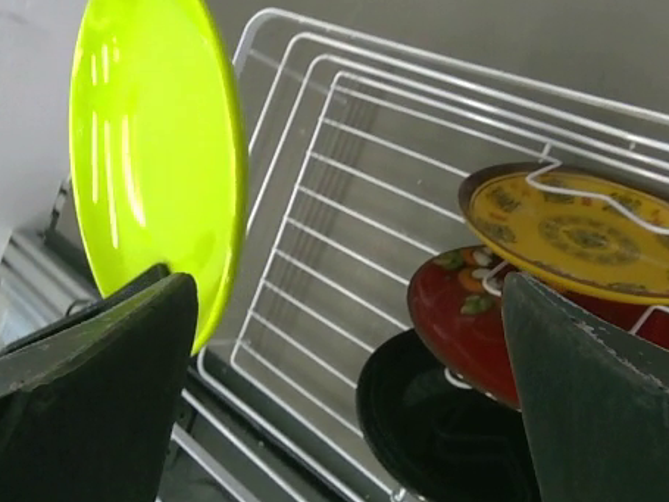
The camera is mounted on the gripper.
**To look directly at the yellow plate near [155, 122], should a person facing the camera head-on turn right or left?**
right

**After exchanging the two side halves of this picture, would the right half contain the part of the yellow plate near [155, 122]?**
yes

